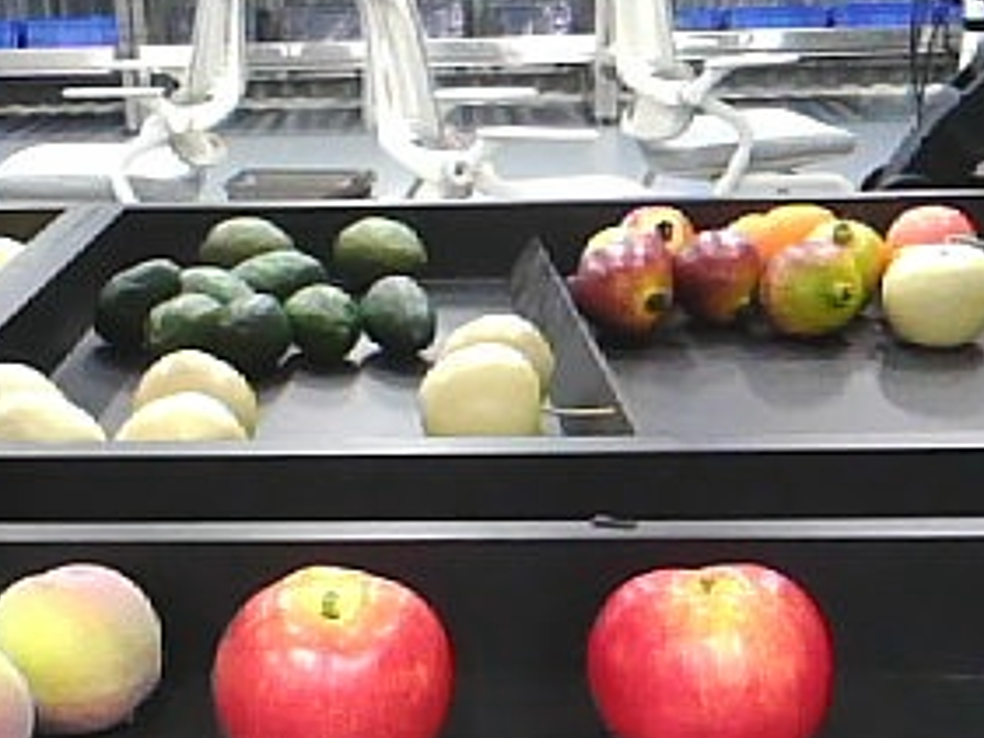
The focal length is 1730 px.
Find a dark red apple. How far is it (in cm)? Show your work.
Location: (705, 655)
Edge pixels: (590, 678), (831, 678)
Size in pixels = 831 - 590 = 241 px
Physical size ≈ 9.6 cm
Depth = focal length · physical size / size in pixels = 1730 · 9.6 / 241 = 68.9 cm
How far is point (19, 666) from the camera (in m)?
0.738
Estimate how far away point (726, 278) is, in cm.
134.9
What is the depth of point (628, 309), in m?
1.317
